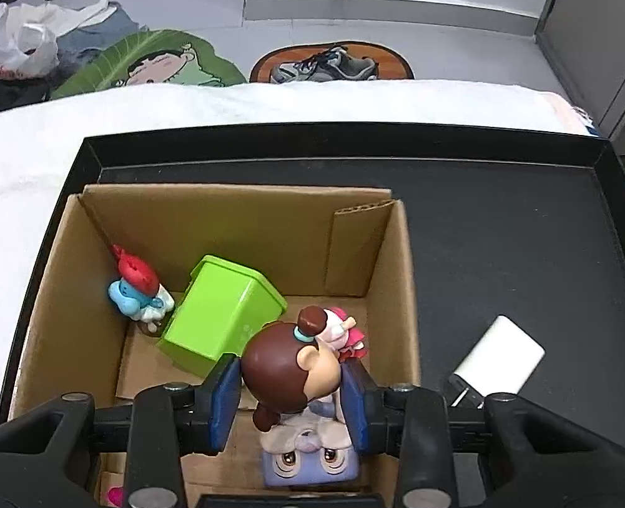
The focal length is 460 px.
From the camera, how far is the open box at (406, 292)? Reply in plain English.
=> Close to 7.0 inches.
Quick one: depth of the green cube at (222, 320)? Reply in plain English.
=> It's roughly 8.5 inches from the lens.
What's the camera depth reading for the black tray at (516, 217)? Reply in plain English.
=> 12.3 inches or so.
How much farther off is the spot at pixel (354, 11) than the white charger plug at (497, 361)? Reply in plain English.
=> 38.9 inches farther.
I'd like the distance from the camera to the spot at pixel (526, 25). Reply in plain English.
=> Approximately 49.1 inches.
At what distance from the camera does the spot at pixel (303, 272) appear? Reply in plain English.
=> The spot at pixel (303, 272) sits about 10.0 inches away.
